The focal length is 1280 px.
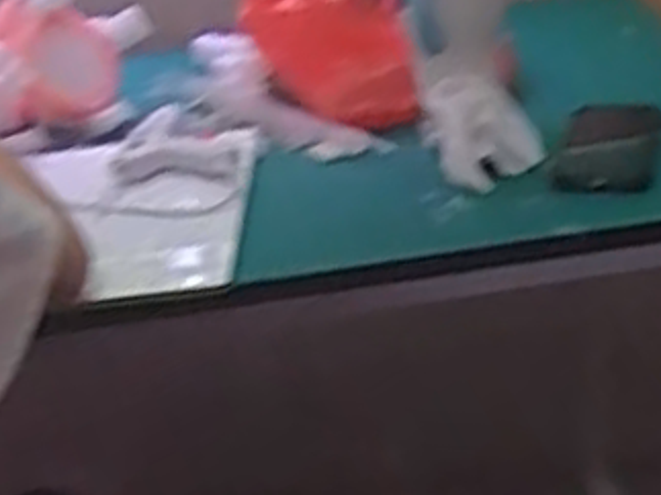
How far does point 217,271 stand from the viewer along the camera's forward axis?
1004mm

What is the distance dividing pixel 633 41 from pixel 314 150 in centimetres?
36.7

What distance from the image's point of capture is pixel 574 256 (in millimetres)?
955

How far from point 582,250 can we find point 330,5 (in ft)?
1.181

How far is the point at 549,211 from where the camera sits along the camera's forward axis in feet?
3.380

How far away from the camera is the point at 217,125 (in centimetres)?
123.3

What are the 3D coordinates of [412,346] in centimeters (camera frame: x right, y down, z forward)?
(11.0, 13.3, 172.3)

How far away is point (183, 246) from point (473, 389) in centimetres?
85.4

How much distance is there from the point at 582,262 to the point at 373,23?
0.326 metres

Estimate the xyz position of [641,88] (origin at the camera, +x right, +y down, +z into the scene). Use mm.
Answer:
(312, -159, 1274)

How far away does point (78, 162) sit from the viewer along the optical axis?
1.212m

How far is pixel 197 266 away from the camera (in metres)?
1.013

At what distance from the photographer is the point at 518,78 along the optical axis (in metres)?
1.178

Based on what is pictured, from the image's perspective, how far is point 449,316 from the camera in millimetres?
1694

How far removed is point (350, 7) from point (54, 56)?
0.308 metres

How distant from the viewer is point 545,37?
3.992 ft

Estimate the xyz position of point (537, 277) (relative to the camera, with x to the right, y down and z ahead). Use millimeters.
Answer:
(155, 22, 957)
